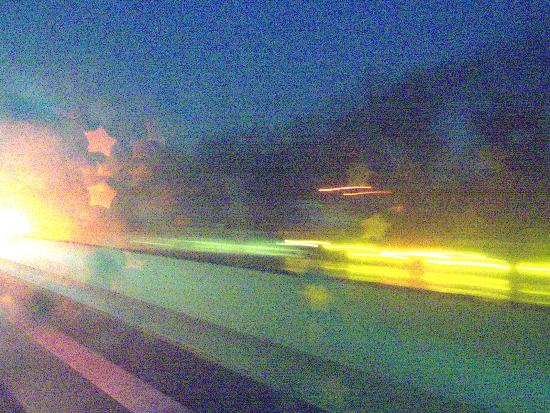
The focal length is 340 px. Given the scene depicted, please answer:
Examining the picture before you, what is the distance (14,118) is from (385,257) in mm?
14946

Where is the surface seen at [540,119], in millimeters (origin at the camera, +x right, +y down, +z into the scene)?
(29847, -9546, 40168)

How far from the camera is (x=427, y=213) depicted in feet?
45.7

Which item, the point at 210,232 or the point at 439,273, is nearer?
the point at 439,273

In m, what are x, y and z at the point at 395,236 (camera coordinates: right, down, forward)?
(5.01, 1.22, 14.65)

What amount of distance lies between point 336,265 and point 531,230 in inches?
293

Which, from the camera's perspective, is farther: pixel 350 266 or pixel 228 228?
pixel 228 228

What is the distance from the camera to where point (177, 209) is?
196ft

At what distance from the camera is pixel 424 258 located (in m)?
13.9

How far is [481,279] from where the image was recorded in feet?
41.0

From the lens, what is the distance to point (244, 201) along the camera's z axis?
5071 cm

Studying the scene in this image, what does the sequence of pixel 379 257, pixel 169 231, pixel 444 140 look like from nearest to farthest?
1. pixel 444 140
2. pixel 379 257
3. pixel 169 231

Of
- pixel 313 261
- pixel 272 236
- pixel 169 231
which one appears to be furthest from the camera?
pixel 169 231

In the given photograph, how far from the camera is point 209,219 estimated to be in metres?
49.9

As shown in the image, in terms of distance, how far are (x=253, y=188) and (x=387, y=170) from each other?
39.6 m

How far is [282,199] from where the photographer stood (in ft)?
160

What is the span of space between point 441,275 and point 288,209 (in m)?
32.1

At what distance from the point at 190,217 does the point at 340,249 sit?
4046 cm

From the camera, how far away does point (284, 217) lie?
43.5 meters

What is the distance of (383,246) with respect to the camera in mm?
14807

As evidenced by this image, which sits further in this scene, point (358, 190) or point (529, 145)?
point (529, 145)

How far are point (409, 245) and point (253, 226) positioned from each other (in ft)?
101

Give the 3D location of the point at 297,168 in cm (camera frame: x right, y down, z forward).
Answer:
(306, -493, 4650)
